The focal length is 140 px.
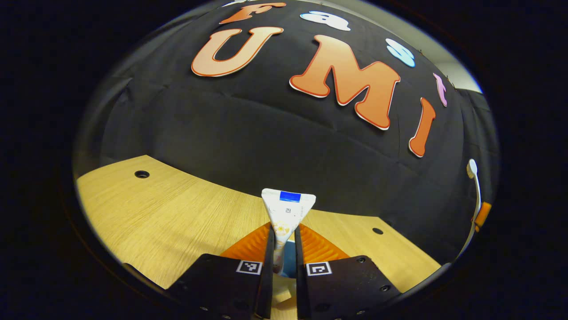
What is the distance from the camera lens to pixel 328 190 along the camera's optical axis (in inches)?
18.35

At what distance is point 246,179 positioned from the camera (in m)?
0.443

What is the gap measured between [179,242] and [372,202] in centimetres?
64.7

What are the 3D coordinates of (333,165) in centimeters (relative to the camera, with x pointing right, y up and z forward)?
(16.2, -0.7, 43.7)

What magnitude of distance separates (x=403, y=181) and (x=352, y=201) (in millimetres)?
271

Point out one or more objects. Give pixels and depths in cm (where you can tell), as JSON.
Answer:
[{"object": "toothbrush", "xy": [473, 168]}, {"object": "white toothpaste tube", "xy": [286, 209], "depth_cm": 13.2}, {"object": "wooden table", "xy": [178, 214], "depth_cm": 22.8}]

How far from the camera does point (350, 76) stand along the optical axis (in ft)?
1.103

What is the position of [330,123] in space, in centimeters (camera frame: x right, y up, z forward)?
(14.2, 13.7, 39.4)

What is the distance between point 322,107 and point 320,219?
0.398m

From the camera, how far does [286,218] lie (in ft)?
0.410

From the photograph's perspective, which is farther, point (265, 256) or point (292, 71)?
point (292, 71)

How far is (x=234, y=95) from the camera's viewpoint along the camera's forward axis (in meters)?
0.361

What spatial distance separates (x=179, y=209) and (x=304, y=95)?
1.542 feet

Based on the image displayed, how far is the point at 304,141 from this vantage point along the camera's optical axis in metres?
0.410

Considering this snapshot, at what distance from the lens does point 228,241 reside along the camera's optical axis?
0.737 ft

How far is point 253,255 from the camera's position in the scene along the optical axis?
0.254 ft

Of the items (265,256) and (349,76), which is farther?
(349,76)
